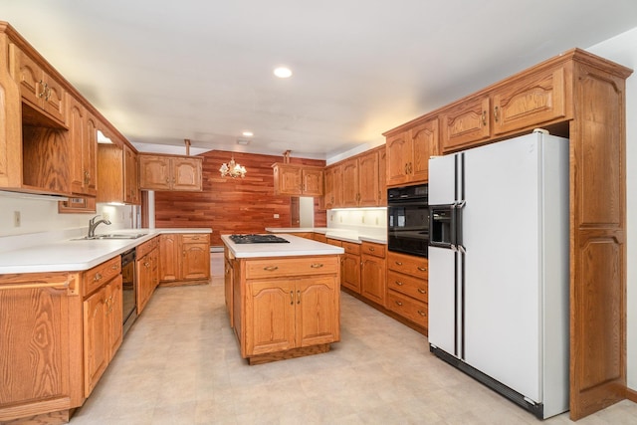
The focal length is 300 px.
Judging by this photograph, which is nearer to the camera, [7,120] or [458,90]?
[7,120]

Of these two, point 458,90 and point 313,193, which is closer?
point 458,90

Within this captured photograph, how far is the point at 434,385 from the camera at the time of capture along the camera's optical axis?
208 centimetres

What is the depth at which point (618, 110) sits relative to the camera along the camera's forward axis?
1967mm

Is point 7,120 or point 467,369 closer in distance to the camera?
point 7,120

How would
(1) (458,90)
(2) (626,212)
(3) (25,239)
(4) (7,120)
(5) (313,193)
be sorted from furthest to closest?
(5) (313,193) > (1) (458,90) > (3) (25,239) > (2) (626,212) > (4) (7,120)

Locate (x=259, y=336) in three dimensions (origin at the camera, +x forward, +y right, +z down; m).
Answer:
(2.31, -0.45, 0.94)

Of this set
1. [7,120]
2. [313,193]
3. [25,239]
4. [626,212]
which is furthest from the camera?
[313,193]

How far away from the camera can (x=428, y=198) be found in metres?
2.61

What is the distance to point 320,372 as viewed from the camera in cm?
224

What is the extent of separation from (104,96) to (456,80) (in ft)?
11.5

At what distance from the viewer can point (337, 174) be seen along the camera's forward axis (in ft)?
17.8

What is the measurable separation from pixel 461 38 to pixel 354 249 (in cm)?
279

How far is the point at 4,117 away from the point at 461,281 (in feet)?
9.76

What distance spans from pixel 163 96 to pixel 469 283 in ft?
11.0

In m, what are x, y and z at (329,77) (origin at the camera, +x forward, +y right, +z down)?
(2.71, 0.10, -1.21)

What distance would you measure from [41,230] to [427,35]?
3.47m

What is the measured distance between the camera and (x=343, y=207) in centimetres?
521

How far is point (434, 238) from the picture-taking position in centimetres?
247

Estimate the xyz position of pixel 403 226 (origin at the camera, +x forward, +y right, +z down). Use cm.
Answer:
(322, 90, 15)

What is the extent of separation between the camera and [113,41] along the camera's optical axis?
215cm

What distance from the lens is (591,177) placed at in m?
1.84

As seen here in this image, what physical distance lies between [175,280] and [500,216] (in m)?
4.66
